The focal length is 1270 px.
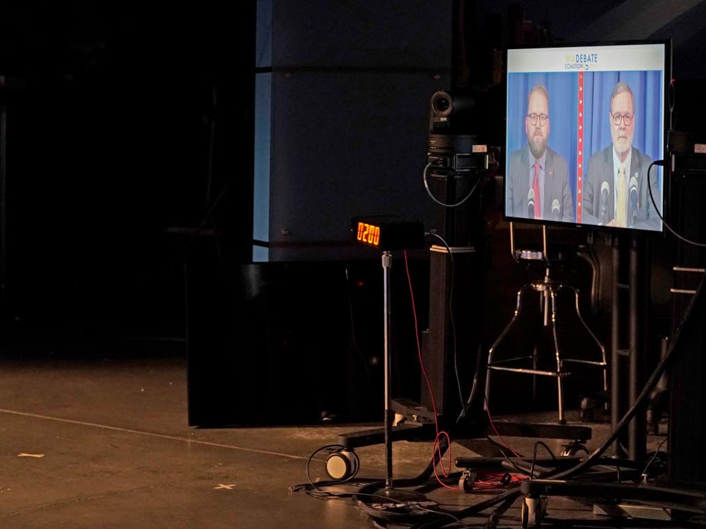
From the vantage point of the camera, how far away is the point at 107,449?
17.4ft

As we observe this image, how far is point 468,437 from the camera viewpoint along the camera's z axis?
4.94 meters

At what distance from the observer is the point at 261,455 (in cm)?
527

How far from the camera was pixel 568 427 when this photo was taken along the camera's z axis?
5.03 meters

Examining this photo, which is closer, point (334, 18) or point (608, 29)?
point (334, 18)

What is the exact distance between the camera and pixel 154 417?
5.98 meters

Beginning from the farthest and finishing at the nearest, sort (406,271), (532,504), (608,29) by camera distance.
(608,29), (406,271), (532,504)

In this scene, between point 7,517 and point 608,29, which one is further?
point 608,29

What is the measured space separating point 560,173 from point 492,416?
189cm

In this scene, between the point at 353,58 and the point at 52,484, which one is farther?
the point at 353,58

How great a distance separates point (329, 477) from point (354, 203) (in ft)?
5.36

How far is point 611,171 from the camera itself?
14.9 feet

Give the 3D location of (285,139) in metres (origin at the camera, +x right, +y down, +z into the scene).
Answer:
(-0.32, -0.59, 5.98)

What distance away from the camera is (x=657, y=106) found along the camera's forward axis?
14.4 feet

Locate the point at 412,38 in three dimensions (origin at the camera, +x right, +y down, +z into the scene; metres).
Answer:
(0.28, -1.08, 6.04)

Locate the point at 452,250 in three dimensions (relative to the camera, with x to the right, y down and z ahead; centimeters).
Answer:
(39, -6, 496)

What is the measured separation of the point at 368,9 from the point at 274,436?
2.04 m

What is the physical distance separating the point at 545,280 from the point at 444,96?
134cm

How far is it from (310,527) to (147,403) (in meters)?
2.19

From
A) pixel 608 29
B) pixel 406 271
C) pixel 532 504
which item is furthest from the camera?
pixel 608 29

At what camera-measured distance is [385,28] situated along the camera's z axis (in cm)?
601

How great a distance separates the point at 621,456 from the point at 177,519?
1.74m

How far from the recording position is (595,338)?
19.7ft
